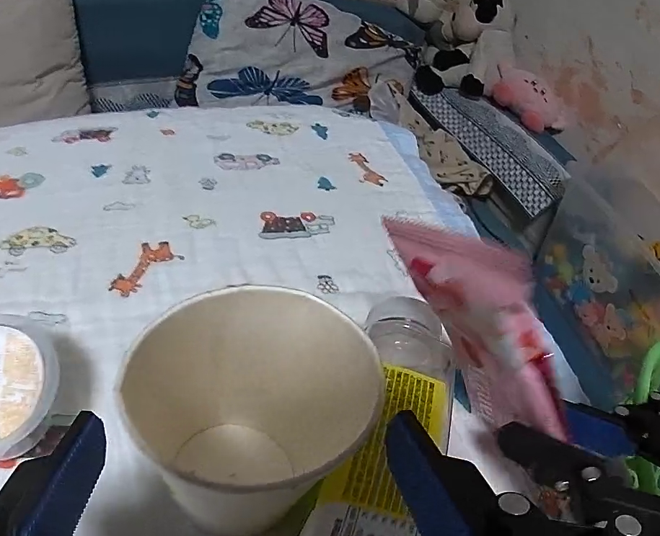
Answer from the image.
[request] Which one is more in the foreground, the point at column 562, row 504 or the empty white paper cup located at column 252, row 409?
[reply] The empty white paper cup located at column 252, row 409
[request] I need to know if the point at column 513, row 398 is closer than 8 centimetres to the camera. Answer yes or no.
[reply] No
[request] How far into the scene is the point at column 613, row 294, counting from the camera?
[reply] ~69.3 centimetres
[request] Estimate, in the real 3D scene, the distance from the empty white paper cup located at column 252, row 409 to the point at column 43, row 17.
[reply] ~99.4 centimetres
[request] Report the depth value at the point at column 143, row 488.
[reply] ~15.5 centimetres
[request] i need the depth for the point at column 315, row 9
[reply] ~97.7 centimetres
